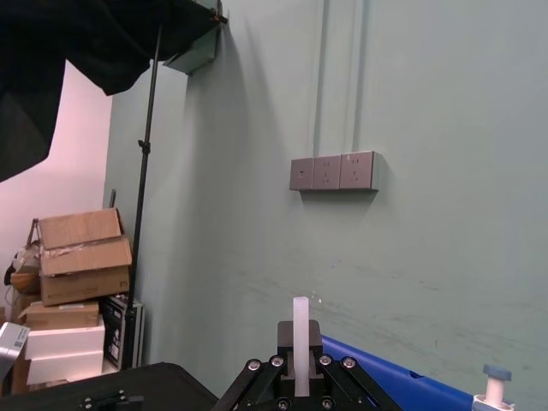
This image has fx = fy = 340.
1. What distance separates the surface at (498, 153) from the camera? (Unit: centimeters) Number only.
60.4
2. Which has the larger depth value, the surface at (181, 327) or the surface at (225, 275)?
surface at (181, 327)
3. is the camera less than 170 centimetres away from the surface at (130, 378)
Yes.
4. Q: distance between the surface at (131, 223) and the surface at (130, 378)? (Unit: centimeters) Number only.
138.3
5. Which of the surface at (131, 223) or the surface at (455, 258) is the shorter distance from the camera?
surface at (455, 258)
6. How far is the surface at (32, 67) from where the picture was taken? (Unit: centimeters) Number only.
108.3
